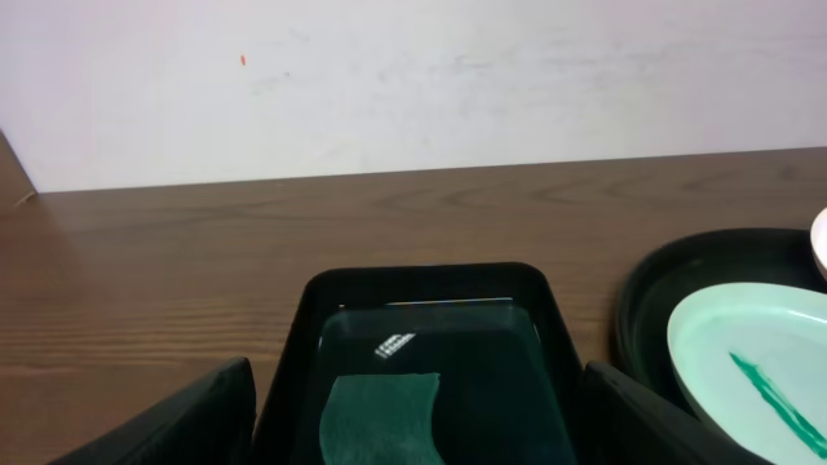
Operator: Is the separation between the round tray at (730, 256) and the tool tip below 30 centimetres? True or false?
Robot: false
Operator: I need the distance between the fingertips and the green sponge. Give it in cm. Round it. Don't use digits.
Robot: nineteen centimetres
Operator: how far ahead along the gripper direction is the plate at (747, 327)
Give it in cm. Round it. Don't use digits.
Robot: eighteen centimetres
